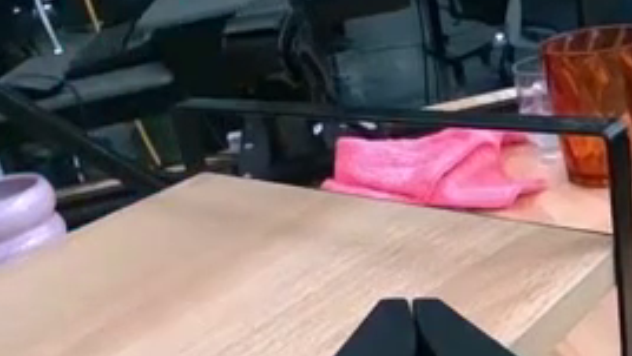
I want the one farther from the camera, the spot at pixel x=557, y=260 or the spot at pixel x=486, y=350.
spot at pixel x=557, y=260
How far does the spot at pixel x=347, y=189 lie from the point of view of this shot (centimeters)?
65.5
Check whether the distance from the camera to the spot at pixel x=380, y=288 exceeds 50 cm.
no
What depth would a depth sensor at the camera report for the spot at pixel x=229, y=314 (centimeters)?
21.6
